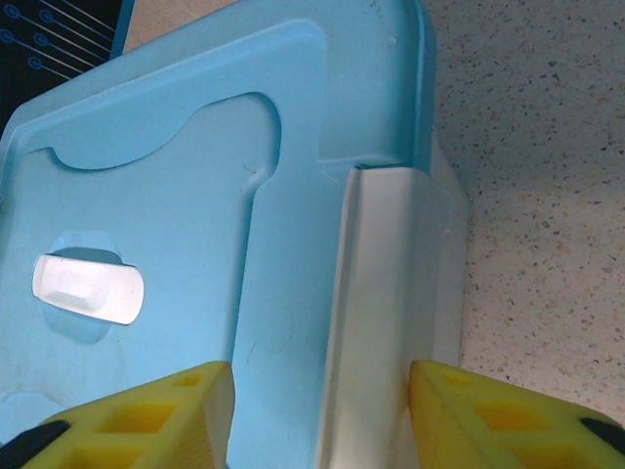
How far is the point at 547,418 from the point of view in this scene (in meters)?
0.063

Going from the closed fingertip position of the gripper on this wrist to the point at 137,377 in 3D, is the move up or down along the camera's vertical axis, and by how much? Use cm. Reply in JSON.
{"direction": "down", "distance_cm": 2.0}

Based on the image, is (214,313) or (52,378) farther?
(52,378)

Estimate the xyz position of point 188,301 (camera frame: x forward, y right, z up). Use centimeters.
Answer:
(13.8, -4.5, -2.3)

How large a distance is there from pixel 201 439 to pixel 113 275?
0.396 ft

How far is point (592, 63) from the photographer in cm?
22.7

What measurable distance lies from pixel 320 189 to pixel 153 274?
0.271 feet

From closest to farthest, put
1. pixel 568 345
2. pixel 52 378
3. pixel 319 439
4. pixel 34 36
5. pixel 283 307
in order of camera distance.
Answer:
pixel 319 439 < pixel 283 307 < pixel 52 378 < pixel 568 345 < pixel 34 36

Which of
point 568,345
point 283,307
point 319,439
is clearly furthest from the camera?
point 568,345

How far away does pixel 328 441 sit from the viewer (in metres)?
0.093

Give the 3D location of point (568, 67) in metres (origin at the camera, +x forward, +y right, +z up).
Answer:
(0.234, 0.157, 0.105)

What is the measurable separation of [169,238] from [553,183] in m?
0.219

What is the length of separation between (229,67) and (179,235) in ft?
0.221

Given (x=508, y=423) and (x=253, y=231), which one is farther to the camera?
(x=253, y=231)

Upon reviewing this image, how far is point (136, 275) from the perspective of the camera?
0.159 m

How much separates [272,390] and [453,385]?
57 mm

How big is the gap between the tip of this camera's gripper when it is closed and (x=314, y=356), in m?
0.014

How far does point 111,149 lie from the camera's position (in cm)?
18.8

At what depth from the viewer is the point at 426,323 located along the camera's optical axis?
0.325 ft

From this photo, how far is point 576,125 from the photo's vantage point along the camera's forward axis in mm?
226

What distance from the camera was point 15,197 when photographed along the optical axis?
250 millimetres

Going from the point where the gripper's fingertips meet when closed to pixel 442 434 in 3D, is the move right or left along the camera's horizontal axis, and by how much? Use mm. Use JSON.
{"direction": "right", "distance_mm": 22}

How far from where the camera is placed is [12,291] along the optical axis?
22.9 cm

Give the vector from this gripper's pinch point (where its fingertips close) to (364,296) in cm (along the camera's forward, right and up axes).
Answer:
(0.2, 1.1, 2.0)

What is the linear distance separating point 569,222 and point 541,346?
7.4cm

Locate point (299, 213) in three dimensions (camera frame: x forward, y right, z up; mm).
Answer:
(116, -4, 8)

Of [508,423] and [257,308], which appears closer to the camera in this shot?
[508,423]
